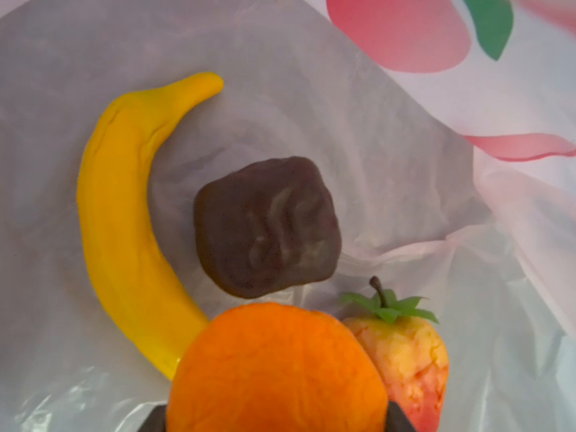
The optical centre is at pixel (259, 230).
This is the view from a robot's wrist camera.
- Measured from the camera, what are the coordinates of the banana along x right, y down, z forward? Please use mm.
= (-45, 25, 131)
